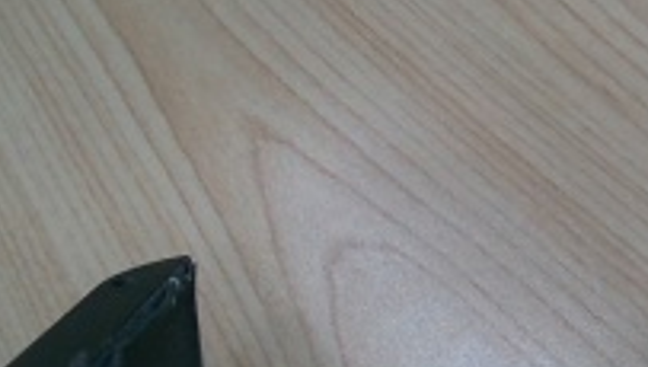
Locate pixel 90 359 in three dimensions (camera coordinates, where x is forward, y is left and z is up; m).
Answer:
(0.068, 0.022, -0.017)

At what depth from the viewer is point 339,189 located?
0.122m

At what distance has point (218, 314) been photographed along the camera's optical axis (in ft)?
0.366

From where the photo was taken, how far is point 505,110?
128mm

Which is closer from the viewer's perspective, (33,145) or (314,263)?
(314,263)

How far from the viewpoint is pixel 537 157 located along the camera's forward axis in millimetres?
121

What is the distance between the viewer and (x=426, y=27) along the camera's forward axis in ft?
0.465

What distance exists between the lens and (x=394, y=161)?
0.124 metres

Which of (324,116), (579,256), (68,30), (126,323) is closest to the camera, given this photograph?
(126,323)

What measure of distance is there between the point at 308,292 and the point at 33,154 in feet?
0.194

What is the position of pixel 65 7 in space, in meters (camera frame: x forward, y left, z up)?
(0.156, 0.053, 0.036)

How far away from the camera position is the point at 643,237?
0.358ft

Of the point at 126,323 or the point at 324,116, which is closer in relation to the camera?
the point at 126,323

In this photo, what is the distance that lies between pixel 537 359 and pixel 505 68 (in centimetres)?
5.9

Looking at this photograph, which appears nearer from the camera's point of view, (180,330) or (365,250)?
(180,330)

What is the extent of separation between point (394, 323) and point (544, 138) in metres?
0.045

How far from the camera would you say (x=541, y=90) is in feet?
0.424

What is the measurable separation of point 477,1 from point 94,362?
0.355 feet

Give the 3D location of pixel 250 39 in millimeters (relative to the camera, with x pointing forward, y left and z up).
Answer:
(145, 14, 28)

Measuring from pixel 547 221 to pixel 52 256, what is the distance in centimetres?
8.3

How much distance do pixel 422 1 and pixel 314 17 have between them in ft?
0.074

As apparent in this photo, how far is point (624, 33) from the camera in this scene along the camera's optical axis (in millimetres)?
135

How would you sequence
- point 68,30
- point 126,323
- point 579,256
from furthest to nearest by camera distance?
1. point 68,30
2. point 579,256
3. point 126,323
